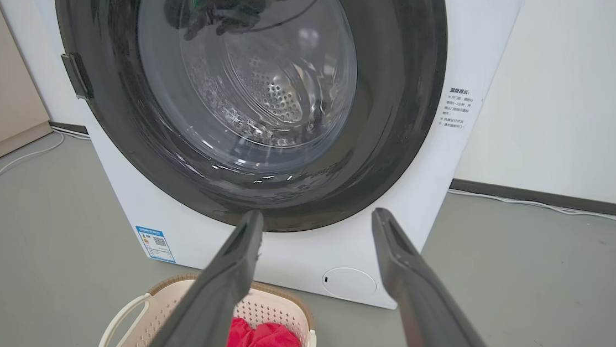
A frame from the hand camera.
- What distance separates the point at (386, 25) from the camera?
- 26.5 centimeters
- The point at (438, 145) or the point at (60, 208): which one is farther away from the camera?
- the point at (60, 208)
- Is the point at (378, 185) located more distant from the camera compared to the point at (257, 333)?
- no
